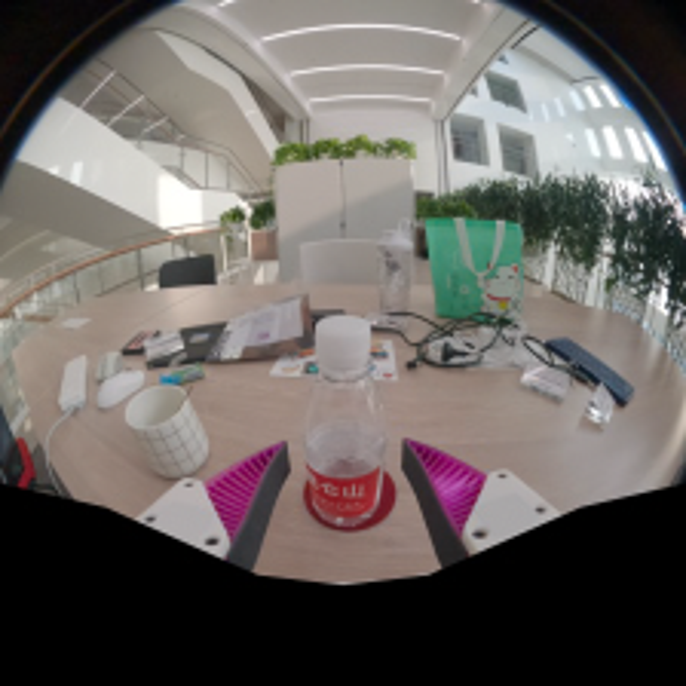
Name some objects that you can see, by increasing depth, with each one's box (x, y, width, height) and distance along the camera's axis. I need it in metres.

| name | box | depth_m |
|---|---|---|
| clear water bottle | [306, 315, 80, 212] | 0.142 |
| white grid mug | [126, 386, 82, 92] | 0.210 |
| red round coaster | [303, 472, 92, 61] | 0.215 |
| green gift bag | [426, 217, 98, 101] | 0.567 |
| black cable | [386, 312, 128, 56] | 0.571 |
| clear plastic water bottle | [377, 220, 36, 108] | 0.575 |
| white chair | [300, 239, 77, 46] | 1.074 |
| green potted plant | [343, 135, 34, 24] | 2.417 |
| green potted plant | [383, 138, 33, 21] | 2.421 |
| green potted plant | [309, 138, 34, 21] | 2.453 |
| green potted plant | [273, 144, 39, 21] | 2.484 |
| green potted plant | [416, 190, 62, 67] | 2.652 |
| green potted plant | [220, 205, 25, 43] | 2.916 |
| green potted plant | [248, 199, 28, 61] | 2.989 |

